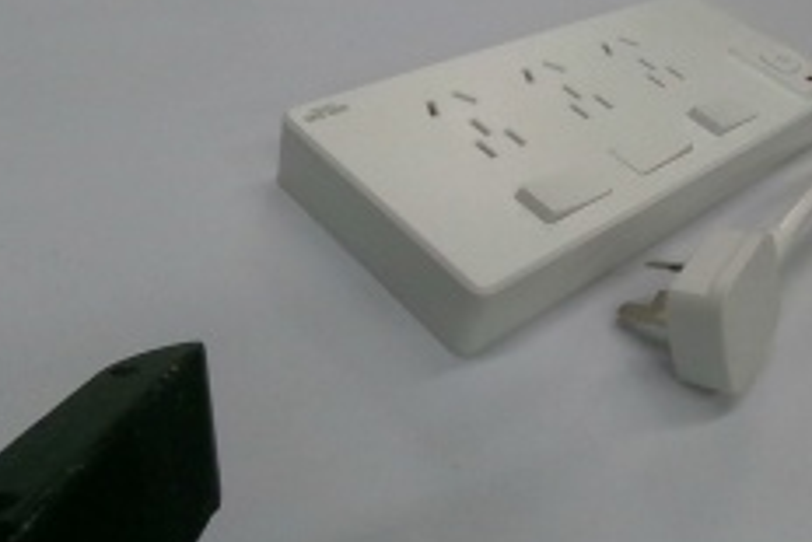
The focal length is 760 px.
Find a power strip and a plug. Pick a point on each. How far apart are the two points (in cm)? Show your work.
Power strip: at (502, 169), depth ≈ 22.0 cm
Plug: at (715, 309), depth ≈ 19.0 cm
Offset across the image ≈ 6.6 cm
Depth offset = 22.0 - 19.0 = 3.0 cm
Distance = √(offset across the image² + depth offset²) = √(6.6² + 3.0²) = 7.2 cm
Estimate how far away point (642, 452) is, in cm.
19.4
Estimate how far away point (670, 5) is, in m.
0.323
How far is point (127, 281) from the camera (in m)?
0.198
